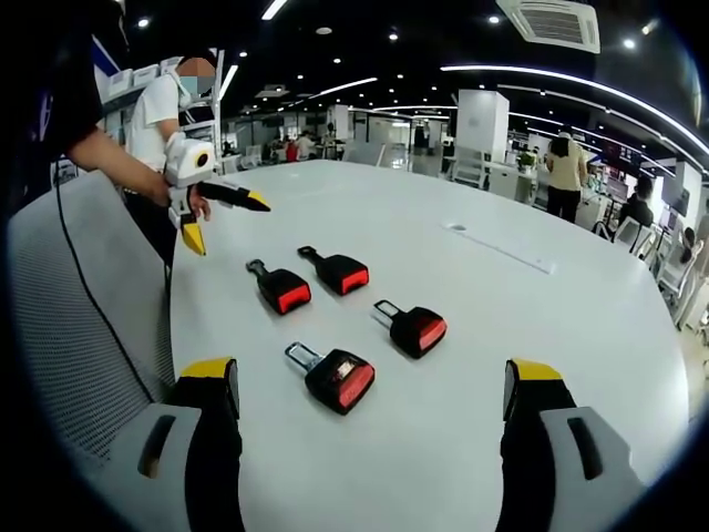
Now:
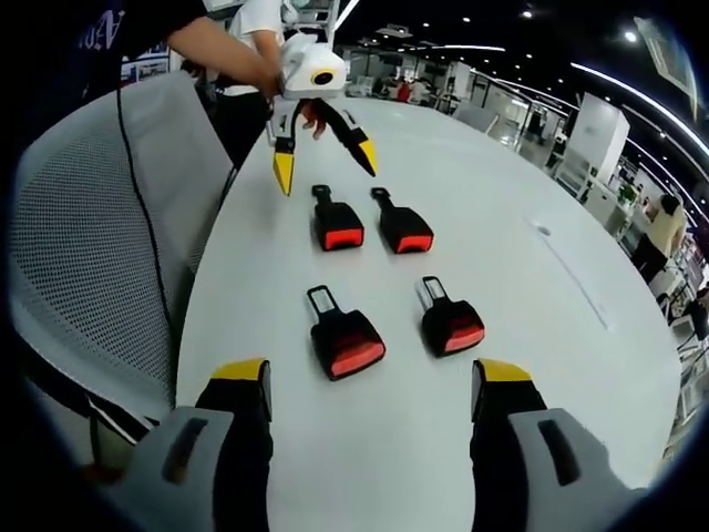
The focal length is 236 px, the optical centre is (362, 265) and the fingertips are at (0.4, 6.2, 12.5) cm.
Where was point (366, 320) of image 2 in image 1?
[347, 353]
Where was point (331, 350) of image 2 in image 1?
[332, 388]
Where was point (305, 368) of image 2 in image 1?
[314, 414]
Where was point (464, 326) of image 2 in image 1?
[426, 324]
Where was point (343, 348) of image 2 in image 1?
[340, 382]
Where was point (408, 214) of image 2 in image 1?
[339, 259]
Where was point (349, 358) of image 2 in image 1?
[348, 388]
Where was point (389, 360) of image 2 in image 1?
[380, 378]
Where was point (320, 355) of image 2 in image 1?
[321, 398]
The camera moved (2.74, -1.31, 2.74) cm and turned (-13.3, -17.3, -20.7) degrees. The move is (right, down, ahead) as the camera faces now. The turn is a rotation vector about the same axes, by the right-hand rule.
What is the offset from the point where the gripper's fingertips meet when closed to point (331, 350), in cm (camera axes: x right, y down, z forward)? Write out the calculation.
Match in image 1: (332, 388)
Lens distortion: too large to triangulate
Depth by eye ≈ 17.4 cm
Right of the camera ≈ -2.4 cm
Down from the camera ≈ 6.6 cm
From the fingertips = (right, down, depth) − fingertips = (-2.4, 6.6, 17.4) − (0.4, 6.2, 12.5) = (-2.8, 0.4, 4.9) cm
Between the fingers? no
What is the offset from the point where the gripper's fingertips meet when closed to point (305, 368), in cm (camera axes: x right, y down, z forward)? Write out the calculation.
Match in image 1: (314, 414)
Lens distortion: too large to triangulate
Depth by eye ≈ 18.1 cm
Right of the camera ≈ -4.8 cm
Down from the camera ≈ 8.7 cm
From the fingertips = (right, down, depth) − fingertips = (-4.8, 8.7, 18.1) − (0.4, 6.2, 12.5) = (-5.2, 2.5, 5.6) cm
Between the fingers? no
